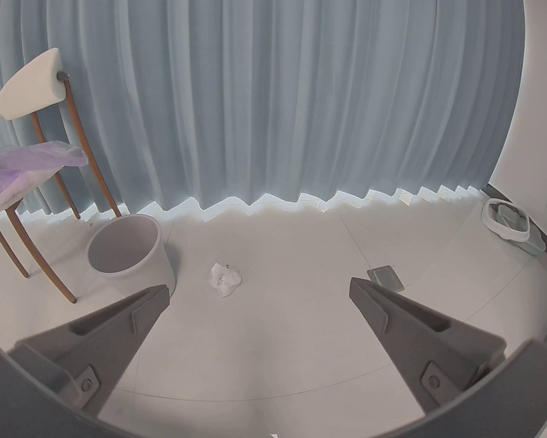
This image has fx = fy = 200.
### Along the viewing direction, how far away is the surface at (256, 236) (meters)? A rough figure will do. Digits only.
0.81

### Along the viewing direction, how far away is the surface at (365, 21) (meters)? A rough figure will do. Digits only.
0.46

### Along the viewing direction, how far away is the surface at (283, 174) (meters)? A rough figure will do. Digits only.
0.88

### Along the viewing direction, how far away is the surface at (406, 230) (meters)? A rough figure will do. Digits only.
0.83

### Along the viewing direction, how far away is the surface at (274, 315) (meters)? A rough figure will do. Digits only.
0.57

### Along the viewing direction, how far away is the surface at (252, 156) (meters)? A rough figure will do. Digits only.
0.77

